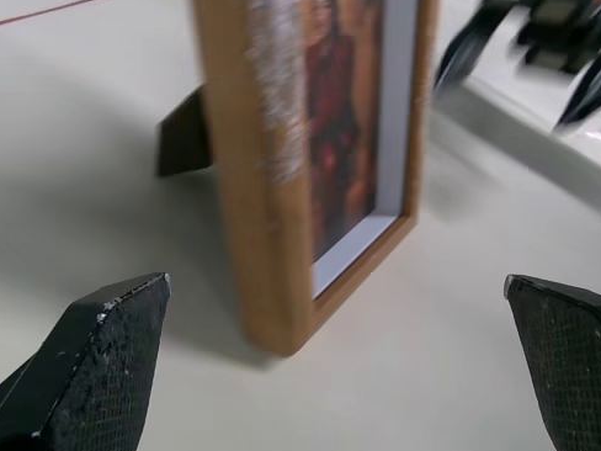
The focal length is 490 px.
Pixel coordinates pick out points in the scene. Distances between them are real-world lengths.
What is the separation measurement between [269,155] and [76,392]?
0.090 m

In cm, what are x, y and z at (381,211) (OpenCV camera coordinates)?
(4.1, -0.7, 24.9)

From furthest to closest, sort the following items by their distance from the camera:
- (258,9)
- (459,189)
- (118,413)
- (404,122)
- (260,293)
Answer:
(459,189)
(404,122)
(260,293)
(258,9)
(118,413)

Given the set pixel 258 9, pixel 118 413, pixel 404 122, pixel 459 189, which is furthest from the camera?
pixel 459 189

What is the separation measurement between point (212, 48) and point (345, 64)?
0.077 meters

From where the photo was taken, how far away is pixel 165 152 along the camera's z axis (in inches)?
8.67

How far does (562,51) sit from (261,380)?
0.812 feet

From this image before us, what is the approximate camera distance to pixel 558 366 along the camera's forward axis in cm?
8.2

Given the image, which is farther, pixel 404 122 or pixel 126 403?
pixel 404 122

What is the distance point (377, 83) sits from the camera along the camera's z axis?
21.7 cm

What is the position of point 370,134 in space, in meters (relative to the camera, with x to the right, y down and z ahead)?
(0.032, -0.041, 0.224)

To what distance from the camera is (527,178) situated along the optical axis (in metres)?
0.355

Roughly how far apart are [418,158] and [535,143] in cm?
21.0

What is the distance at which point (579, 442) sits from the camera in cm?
7.5

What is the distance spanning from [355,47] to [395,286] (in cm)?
11.5

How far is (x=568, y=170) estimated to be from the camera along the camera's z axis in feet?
1.267

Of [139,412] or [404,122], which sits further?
[404,122]

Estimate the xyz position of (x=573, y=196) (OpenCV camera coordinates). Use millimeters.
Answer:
(201, -21, 361)

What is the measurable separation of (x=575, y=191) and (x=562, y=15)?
0.147 metres

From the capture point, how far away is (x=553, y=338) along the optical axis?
0.083m

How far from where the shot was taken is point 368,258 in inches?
8.75

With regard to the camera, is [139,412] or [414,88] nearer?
[139,412]

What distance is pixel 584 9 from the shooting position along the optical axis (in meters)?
0.260
